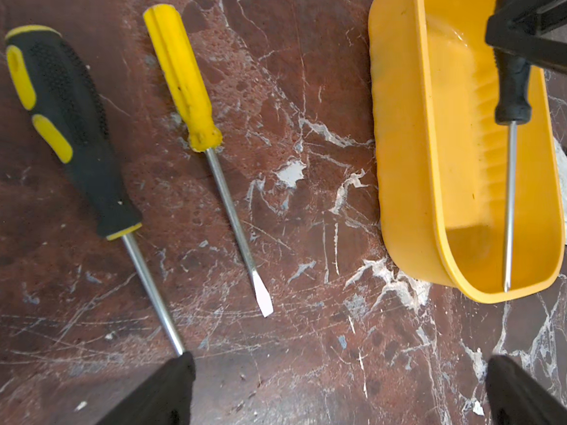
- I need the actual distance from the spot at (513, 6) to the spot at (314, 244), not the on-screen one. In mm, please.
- 176mm
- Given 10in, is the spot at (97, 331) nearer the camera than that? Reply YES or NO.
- YES
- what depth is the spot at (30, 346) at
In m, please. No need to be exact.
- 0.15m
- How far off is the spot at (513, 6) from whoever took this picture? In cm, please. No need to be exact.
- 16cm
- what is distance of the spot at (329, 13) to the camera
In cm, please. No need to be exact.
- 23cm
